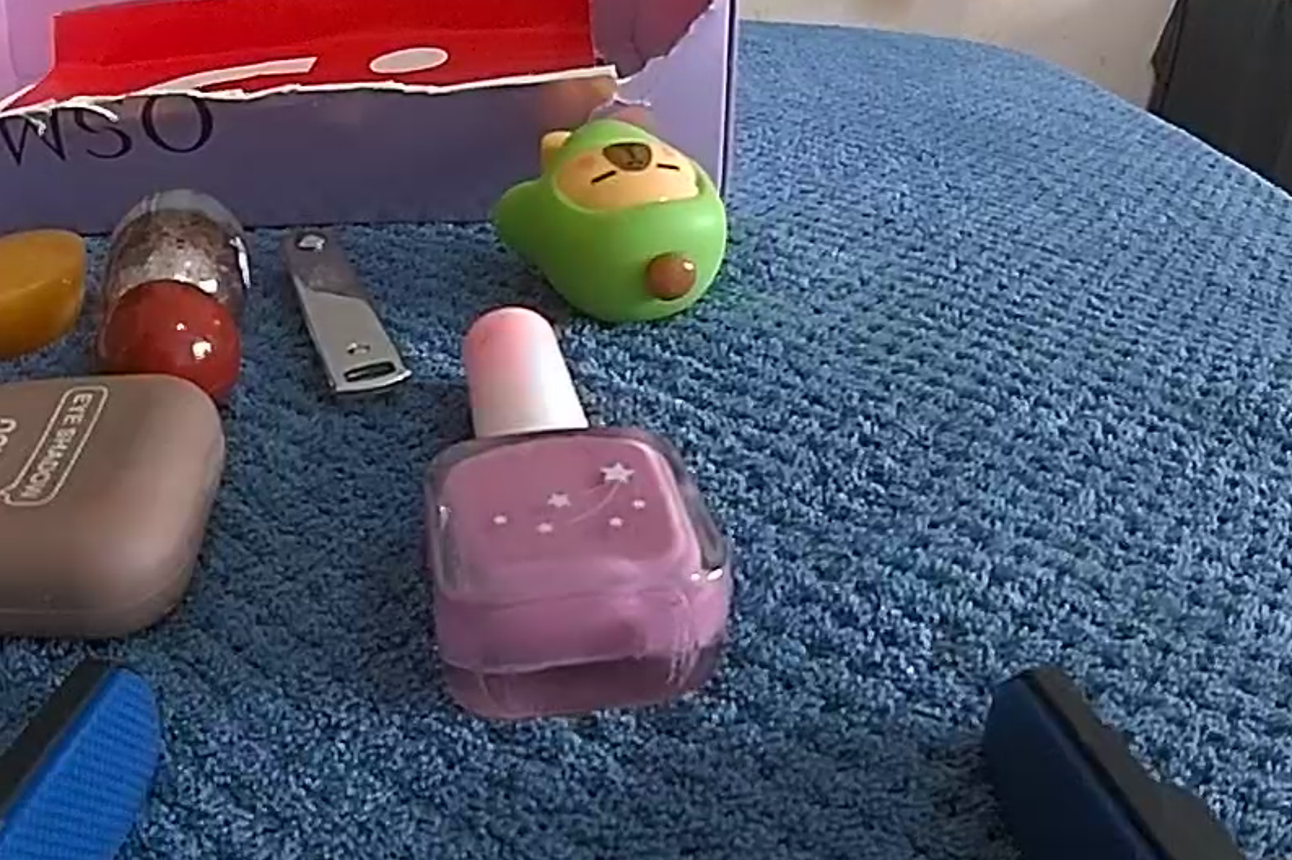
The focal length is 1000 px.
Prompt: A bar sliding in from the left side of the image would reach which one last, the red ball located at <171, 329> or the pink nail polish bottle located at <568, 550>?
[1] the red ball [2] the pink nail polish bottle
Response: [2]

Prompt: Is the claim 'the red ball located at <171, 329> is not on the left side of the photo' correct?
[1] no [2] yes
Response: [1]

